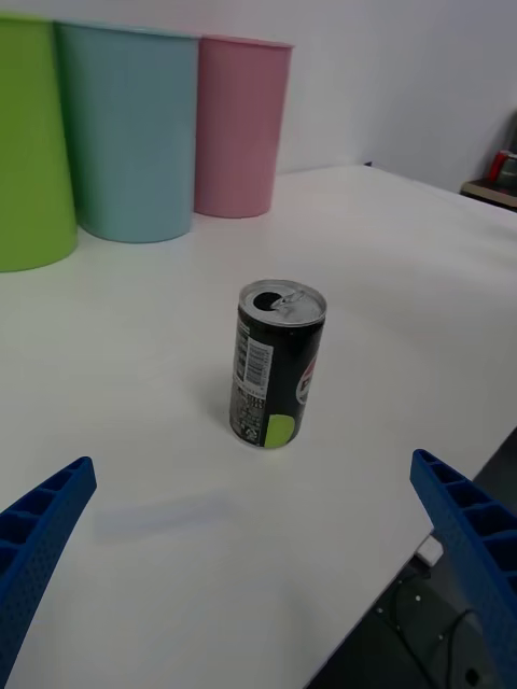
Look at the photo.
**Question:** How far is the surface at (407, 420) to the surface at (353, 125)?
**Answer:** about 82.1 cm

**Question:** Which is further off, the surface at (353, 125) or the can at (278, 364)?
**Answer:** the surface at (353, 125)

**Question:** Which of the two, the surface at (407, 420) or the surface at (152, 561), is further from the camera?
**Answer:** the surface at (407, 420)

**Question:** Need to know the nearer one: the surface at (345, 627) or the surface at (373, 315).
**Answer:** the surface at (345, 627)

**Question:** So which is further, the surface at (209, 150) or the surface at (57, 644)?
**Answer:** the surface at (209, 150)

**Question:** What's the as-the-crow-flies distance from the surface at (373, 315) to the can at (278, 364)?
**Answer:** about 23.1 cm

